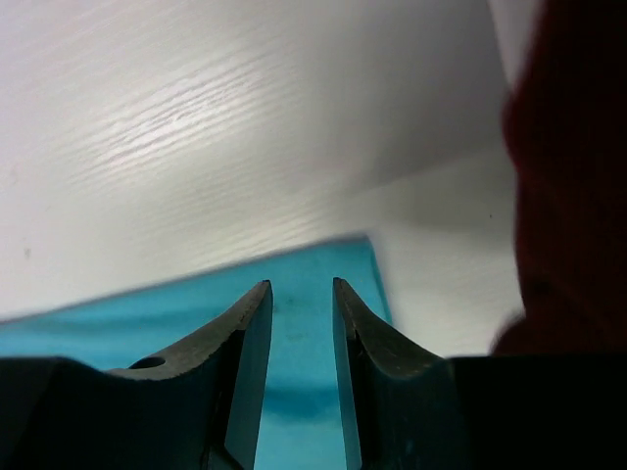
**To set a sponge in the same half of the image as the part of the maroon cloth seen at (x=564, y=121), should the robot put it in the right or left half?**
Right

**If the photo were flipped horizontally, which side would the turquoise cloth seen at (x=108, y=333) be on, left or right?**
Right

